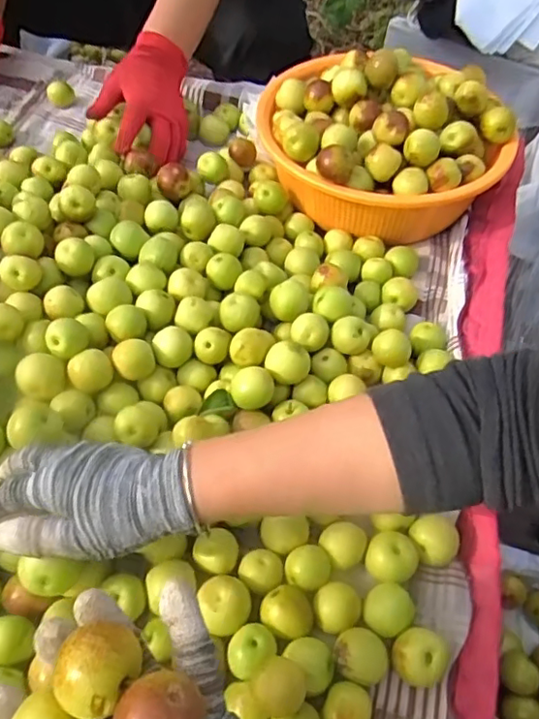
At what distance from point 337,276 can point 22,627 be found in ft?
1.194

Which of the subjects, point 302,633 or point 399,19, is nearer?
point 302,633

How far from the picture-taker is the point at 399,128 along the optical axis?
1.815 ft

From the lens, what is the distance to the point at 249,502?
0.324 meters

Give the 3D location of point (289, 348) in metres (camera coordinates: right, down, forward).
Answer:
(0.016, -0.008, 0.459)

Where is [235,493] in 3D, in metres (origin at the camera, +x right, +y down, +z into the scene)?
(-0.019, 0.075, 0.321)

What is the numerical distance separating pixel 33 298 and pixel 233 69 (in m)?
0.567

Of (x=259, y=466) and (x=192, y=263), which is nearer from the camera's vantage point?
(x=259, y=466)

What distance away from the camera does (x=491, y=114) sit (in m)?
0.577

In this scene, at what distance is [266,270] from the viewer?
542mm

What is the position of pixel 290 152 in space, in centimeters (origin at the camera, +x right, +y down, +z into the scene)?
(2.0, -19.7, 56.6)

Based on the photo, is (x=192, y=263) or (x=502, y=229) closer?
(x=192, y=263)

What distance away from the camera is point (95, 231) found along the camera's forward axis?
0.557 metres

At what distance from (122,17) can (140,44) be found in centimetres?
47.2

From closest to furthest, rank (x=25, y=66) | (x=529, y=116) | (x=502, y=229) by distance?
(x=502, y=229), (x=25, y=66), (x=529, y=116)

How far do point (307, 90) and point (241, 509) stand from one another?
1.555 ft

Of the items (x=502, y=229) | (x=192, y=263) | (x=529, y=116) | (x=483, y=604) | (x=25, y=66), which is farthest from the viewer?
(x=529, y=116)

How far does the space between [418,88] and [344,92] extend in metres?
0.074

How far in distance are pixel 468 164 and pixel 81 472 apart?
45.7 centimetres

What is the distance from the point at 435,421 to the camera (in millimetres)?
308

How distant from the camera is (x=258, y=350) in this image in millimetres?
466

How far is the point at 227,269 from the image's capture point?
52.6 cm

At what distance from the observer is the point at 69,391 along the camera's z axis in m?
0.443
